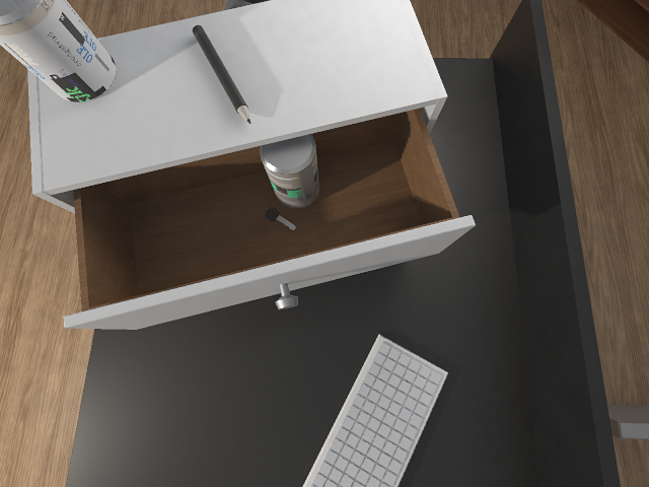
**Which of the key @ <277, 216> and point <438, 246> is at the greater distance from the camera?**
the key @ <277, 216>

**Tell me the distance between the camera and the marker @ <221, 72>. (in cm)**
38.9 cm

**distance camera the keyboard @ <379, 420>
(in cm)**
57.3 cm

